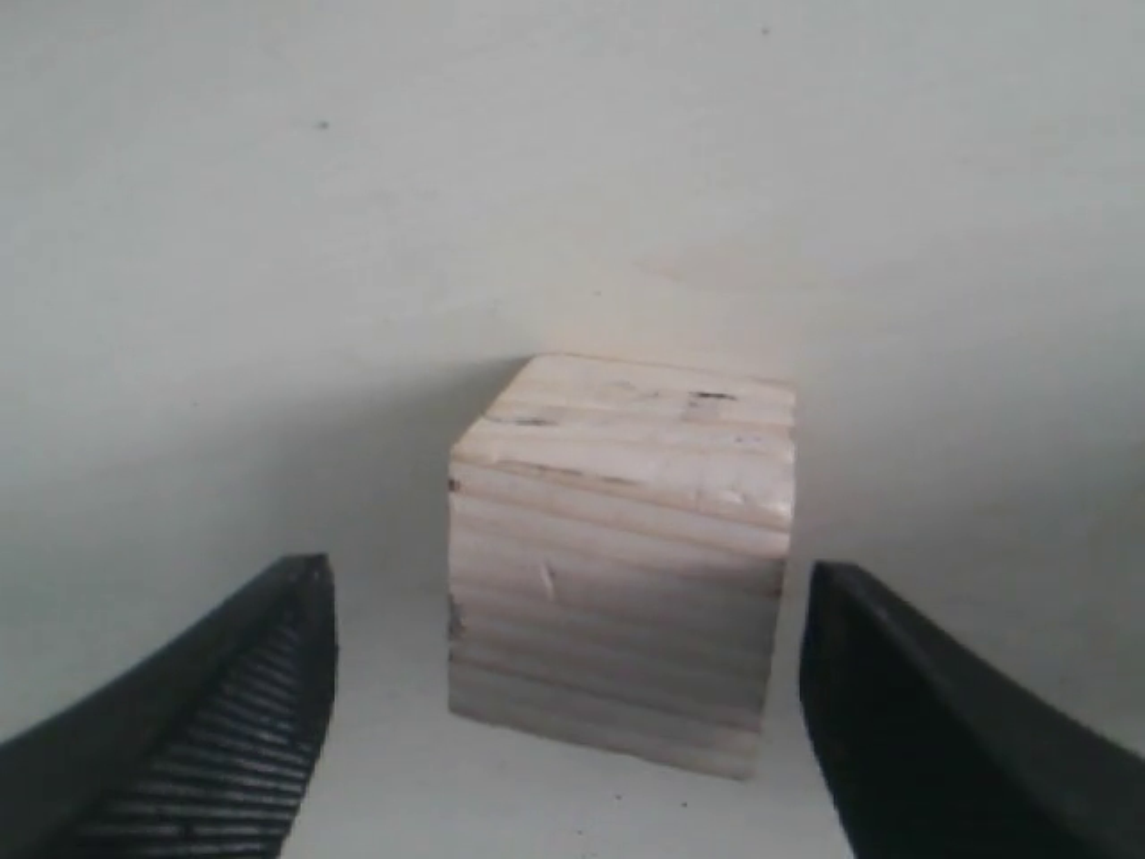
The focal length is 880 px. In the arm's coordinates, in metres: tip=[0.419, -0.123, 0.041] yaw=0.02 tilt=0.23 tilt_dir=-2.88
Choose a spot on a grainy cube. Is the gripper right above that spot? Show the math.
Grainy cube: at (618, 566)
Where the gripper would land: (600, 569)
Gap right in the picture ≈ 0.002 m
Gap up in the picture ≈ 0.001 m
Picture right, in the arm's axes = (cos(yaw), sin(yaw)) = (cos(0.02), sin(0.02)) = (1.000, 0.020)
Picture up, in the arm's axes = (-sin(yaw), cos(yaw)) = (-0.020, 1.000)
Move = gap right × picture right + gap up × picture up = 0.002 × (1.000, 0.020) + 0.001 × (-0.020, 1.000) = (0.002, 0.001) m
Goal = tip + move = (0.419, -0.123) + (0.002, 0.001) = (0.421, -0.122) m
Length of the move = √(0.002² + 0.001²) = 0.002 m
Lined up (within 0.02 m)? 0.002 < 0.02, so yes
